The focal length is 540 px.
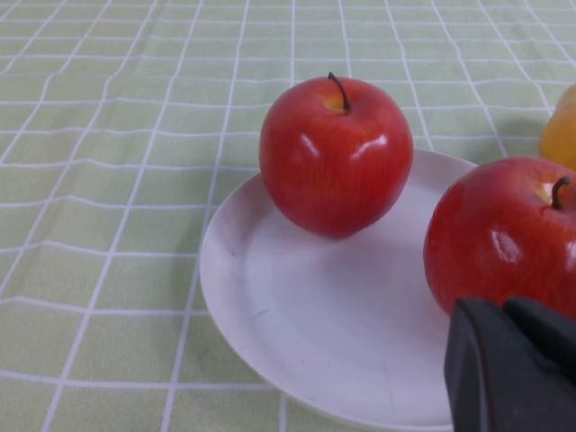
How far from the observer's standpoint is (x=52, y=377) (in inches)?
9.58

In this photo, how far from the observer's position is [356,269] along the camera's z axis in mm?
287

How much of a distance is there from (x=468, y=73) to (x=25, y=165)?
1.145ft

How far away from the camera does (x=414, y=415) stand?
0.226m

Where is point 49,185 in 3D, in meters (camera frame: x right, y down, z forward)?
(-0.149, -0.024, 0.347)

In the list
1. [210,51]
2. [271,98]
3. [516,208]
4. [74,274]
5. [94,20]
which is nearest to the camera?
[516,208]

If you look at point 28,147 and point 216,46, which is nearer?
point 28,147

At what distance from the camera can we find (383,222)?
0.314 metres

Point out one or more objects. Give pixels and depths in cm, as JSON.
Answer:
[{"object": "apples", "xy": [335, 153], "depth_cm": 25.4}]

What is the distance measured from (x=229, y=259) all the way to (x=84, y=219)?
98 millimetres

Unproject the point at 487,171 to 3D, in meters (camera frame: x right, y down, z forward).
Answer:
(0.085, -0.022, 0.229)

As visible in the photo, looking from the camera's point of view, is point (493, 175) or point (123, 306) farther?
point (123, 306)

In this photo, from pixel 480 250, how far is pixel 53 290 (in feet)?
0.681

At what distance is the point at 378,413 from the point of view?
8.94 inches

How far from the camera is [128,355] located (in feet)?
0.824

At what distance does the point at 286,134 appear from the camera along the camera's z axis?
264mm

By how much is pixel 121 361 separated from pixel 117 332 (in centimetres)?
1.7

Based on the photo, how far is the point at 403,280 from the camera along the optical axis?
0.282 metres
